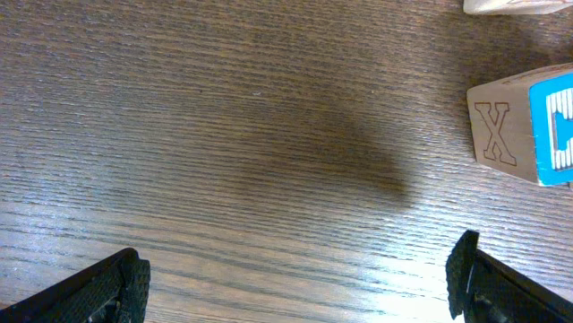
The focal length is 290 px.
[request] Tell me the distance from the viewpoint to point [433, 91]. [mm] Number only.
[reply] 106
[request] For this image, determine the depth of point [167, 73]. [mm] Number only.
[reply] 109
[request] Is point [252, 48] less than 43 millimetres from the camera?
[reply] No
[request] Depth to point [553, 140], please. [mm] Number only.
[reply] 79
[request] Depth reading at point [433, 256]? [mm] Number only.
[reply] 121
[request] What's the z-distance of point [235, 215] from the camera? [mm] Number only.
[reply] 121
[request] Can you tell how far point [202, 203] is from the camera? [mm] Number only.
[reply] 120
